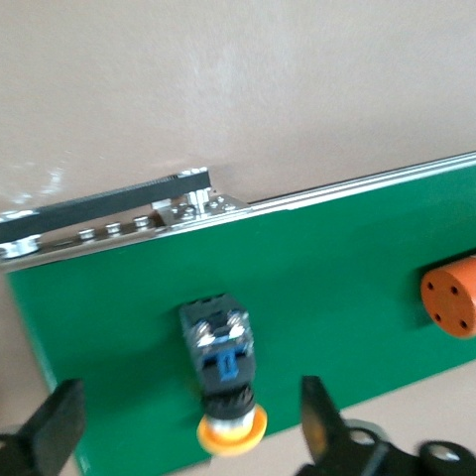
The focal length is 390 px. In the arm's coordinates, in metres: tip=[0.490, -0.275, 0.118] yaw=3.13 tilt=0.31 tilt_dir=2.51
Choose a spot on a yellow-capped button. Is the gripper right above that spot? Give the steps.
Yellow-capped button: pixel (221, 371)
Spot straight below the gripper: (174, 327)
Gap right in the picture ~ 0.017 m
Gap up in the picture ~ -0.008 m
Picture right, in the arm's axes = (cos(yaw), sin(yaw)) = (cos(3.13), sin(3.13)) = (-1.000, 0.012)
Picture up, in the arm's axes = (-sin(yaw), cos(yaw)) = (-0.012, -1.000)
Move = gap right * picture right + gap up * picture up = 0.017 * (-1.000, 0.012) + (-0.008) * (-0.012, -1.000) = (-0.017, 0.008) m
Goal = tip + move = (0.490, -0.275) + (-0.017, 0.008) = (0.473, -0.267) m
Distance to move = sqrt((-0.017)**2 + 0.008**2) = 0.019 m
Lined up (within 0.02 m)? 0.019 < 0.02, so yes
